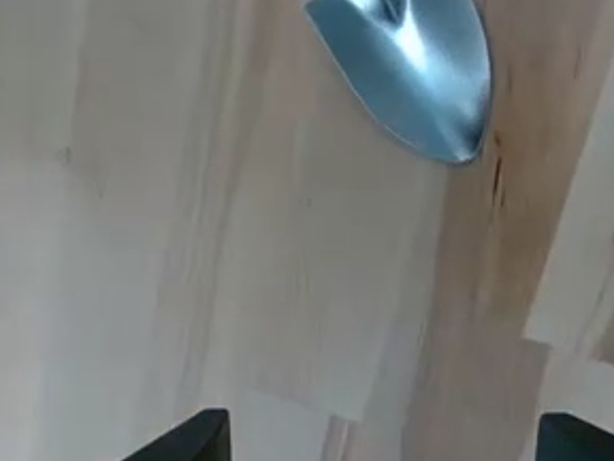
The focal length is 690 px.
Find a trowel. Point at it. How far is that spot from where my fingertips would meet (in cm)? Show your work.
Where the fingertips would meet: at (384, 453), depth ≈ 11.0 cm
Trowel: at (393, 16), depth ≈ 21.6 cm
Forward = object depth - fingertip depth = 21.6 - 11.0 = 10.6 cm
Right of the fingertips ≈ 1.3 cm
Down from the fingertips ≈ -11.9 cm
Straight-line distance = √(forward² + right² + down²) = √(10.6² + 1.3² + (-11.9)²) = 16.0 cm
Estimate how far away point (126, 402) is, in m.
0.282
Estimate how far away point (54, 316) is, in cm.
28.1
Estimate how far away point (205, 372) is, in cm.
26.9
